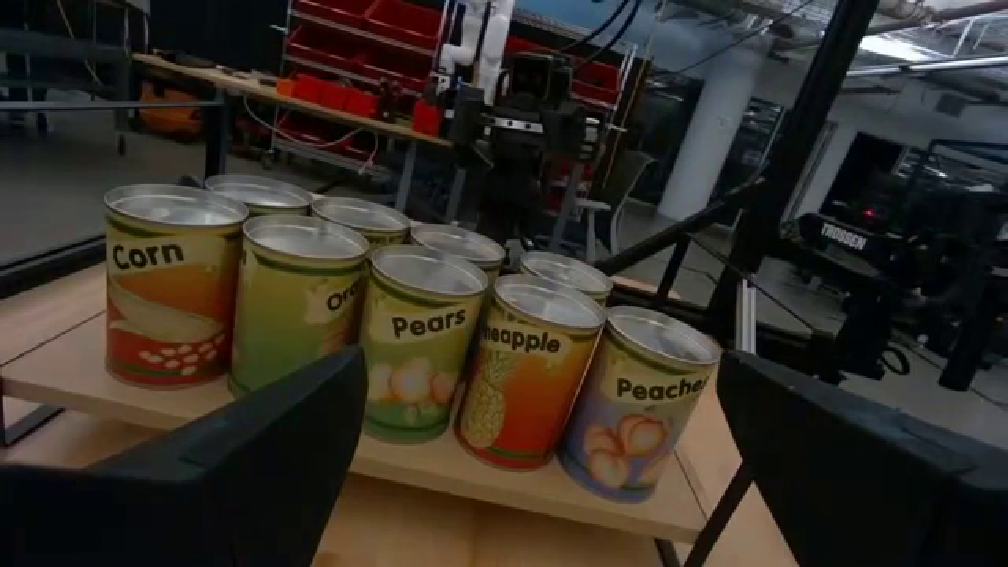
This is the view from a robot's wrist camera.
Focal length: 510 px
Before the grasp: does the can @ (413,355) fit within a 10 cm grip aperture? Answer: Yes.
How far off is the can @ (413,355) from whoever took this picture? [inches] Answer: 10.5 in.
